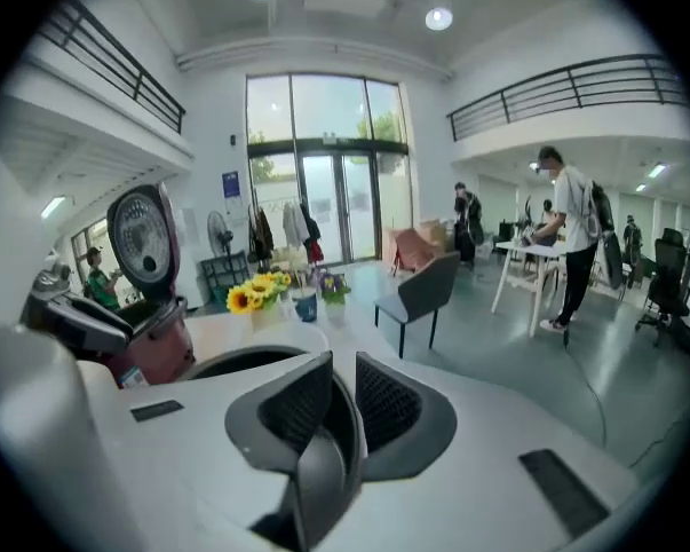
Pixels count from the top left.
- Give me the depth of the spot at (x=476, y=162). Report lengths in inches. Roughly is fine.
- approximately 133 in
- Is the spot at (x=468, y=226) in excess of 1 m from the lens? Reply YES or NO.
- YES
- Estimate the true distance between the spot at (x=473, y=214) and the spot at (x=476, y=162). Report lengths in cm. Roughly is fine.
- approximately 227 cm
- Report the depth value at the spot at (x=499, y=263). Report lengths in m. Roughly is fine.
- approximately 2.96 m
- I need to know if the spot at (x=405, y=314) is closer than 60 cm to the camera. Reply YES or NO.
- NO
